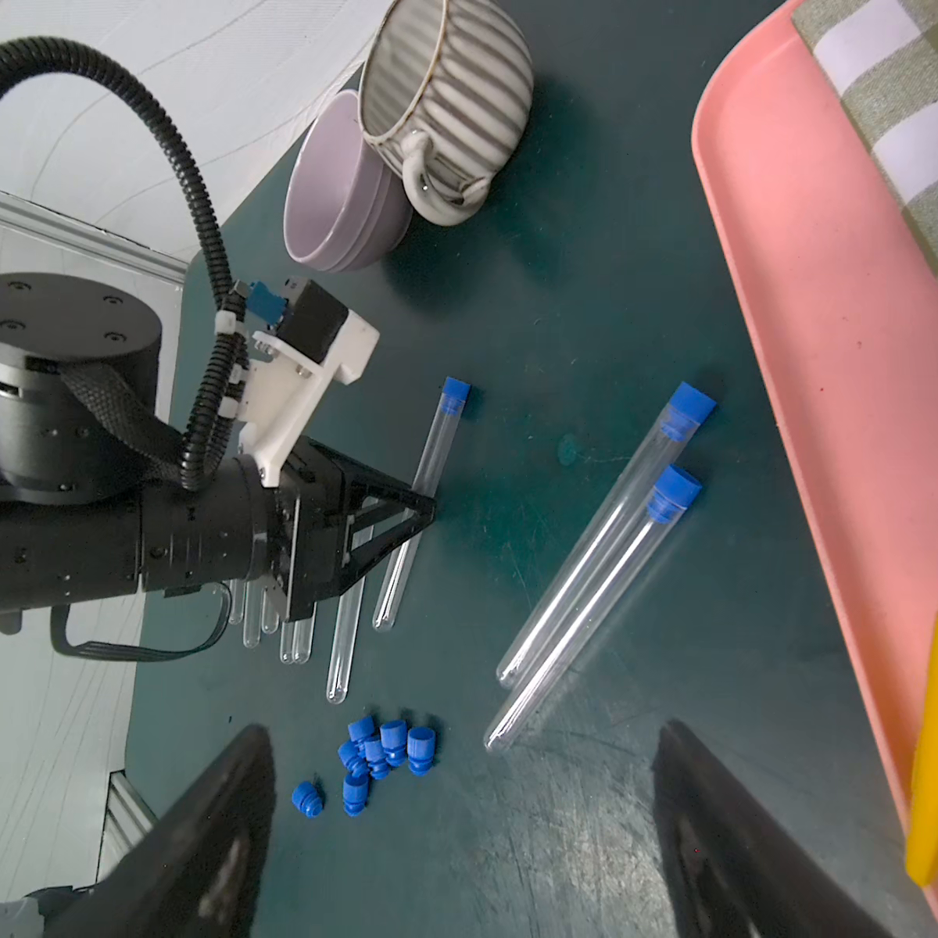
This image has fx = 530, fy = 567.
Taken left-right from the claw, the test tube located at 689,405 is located 96 millimetres to the right.
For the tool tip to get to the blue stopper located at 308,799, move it 105 millimetres to the left, 279 millimetres down and 168 millimetres forward.
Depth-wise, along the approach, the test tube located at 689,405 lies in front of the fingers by 143 millimetres.
